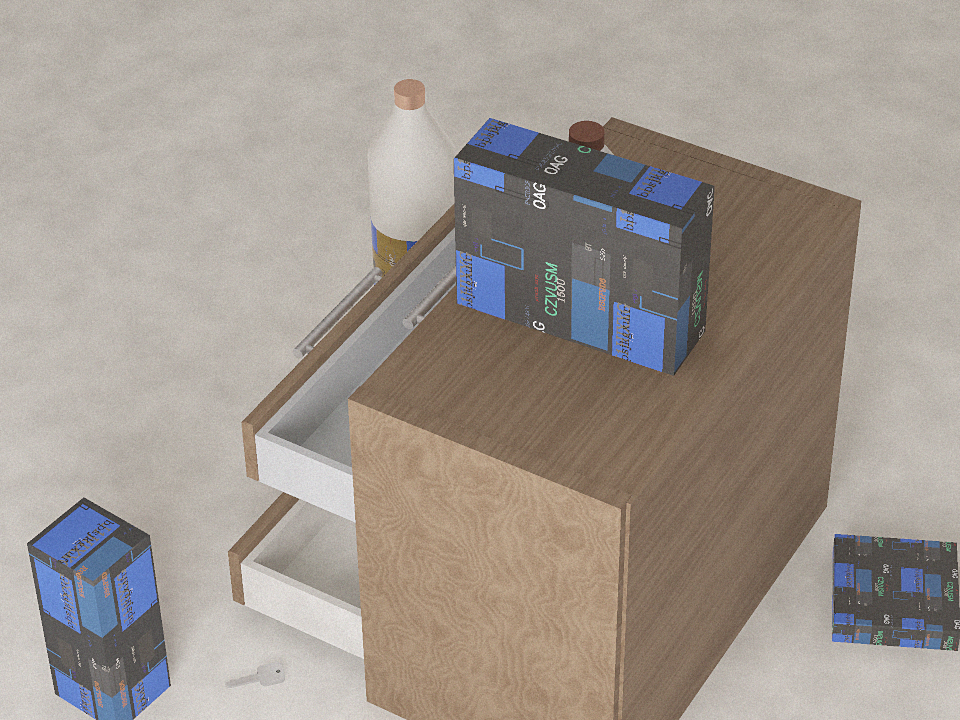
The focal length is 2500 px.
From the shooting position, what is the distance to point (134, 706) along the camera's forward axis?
223.2cm

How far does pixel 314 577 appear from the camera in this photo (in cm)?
234.1

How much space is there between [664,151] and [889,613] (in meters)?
0.472

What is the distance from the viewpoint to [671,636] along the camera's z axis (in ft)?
6.980

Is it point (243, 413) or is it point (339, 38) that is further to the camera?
point (339, 38)

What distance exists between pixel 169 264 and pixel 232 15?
48.6 cm

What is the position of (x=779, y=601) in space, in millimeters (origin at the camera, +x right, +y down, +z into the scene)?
(281, 226, 2340)

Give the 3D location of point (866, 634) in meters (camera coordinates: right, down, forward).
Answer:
(0.354, 0.252, 2.289)

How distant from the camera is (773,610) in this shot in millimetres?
2331

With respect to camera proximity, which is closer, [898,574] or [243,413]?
[898,574]

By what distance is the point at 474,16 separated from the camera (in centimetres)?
308.0

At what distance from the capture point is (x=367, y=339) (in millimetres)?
2265

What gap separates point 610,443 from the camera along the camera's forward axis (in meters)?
1.967

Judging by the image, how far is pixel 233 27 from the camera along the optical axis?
306.7 cm

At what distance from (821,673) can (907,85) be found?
3.084ft

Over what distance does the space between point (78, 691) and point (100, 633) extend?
0.113 metres

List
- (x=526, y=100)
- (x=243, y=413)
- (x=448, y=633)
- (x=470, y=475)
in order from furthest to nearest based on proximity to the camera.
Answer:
(x=526, y=100)
(x=243, y=413)
(x=448, y=633)
(x=470, y=475)
